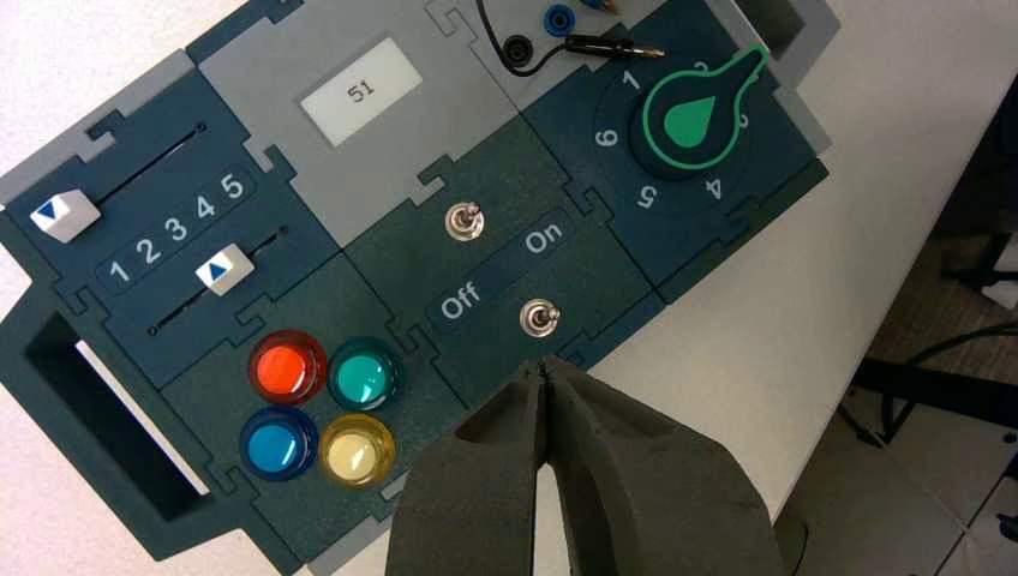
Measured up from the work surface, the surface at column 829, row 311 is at 0.0 inches.
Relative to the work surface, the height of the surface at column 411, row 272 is 3.3 inches.
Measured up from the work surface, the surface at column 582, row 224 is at 3.3 inches.
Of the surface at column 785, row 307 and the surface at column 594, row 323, the surface at column 594, row 323 is higher.
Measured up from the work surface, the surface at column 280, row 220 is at 3.3 inches.
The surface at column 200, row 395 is 3.3 inches above the work surface.
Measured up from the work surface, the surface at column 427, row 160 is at 3.3 inches.
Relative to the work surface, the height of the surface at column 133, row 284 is 3.4 inches.
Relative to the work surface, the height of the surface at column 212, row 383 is 3.3 inches.
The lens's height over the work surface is 12.4 inches.
